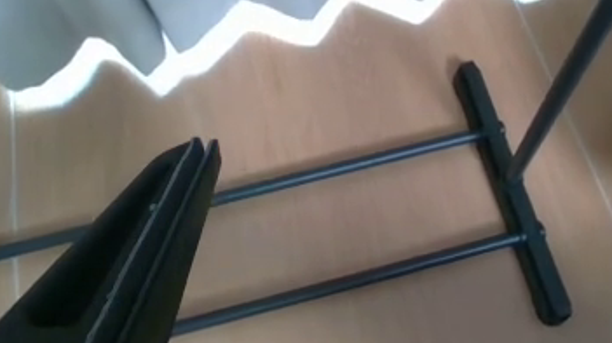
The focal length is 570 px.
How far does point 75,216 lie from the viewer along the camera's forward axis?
0.880 m

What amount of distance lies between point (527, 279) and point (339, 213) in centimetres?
28.1

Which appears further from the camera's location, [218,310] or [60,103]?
[60,103]

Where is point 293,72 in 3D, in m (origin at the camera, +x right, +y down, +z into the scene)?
(-0.016, -0.161, 0.939)

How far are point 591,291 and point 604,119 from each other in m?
0.278

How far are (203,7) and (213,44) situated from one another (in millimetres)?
80

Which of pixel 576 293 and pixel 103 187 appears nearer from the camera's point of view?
pixel 576 293

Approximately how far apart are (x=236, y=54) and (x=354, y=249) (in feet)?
1.266

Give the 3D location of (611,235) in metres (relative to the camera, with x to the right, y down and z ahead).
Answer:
(0.437, 0.092, 0.769)

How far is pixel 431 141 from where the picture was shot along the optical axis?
0.843 m

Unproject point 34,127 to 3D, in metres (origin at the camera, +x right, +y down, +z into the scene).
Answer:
(-0.417, -0.068, 0.951)

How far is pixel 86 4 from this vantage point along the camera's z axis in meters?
0.848

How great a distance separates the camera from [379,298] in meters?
0.777

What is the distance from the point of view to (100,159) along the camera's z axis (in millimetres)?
916

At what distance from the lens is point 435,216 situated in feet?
2.669

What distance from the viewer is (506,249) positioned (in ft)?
2.558

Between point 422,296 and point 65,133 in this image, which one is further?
point 65,133

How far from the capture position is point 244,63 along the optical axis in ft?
3.138

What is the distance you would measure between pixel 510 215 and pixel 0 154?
2.532 ft

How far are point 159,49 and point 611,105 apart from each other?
2.332ft

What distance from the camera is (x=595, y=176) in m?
0.807
